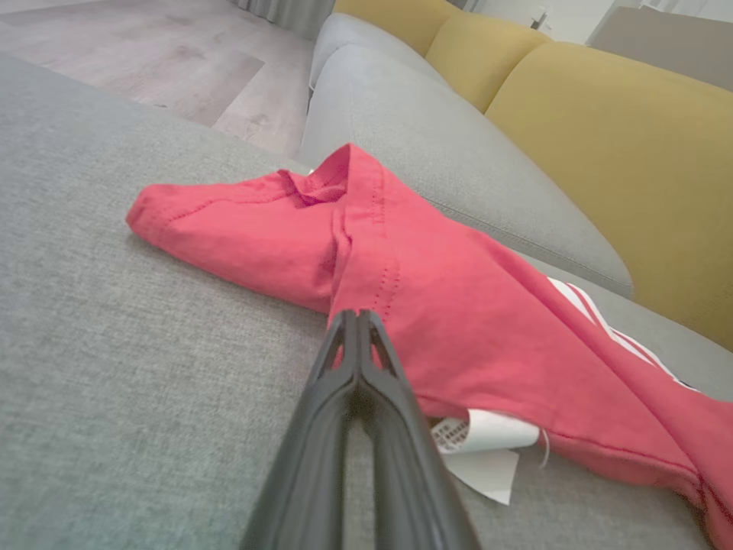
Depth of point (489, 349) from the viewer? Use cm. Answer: 12.8 cm.
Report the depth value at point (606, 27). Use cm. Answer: 144.2 cm.
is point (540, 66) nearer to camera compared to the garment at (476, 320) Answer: Nope.
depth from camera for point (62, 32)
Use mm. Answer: 1159 mm.
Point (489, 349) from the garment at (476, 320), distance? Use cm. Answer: 1.1 cm.
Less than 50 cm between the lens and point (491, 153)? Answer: Nope.
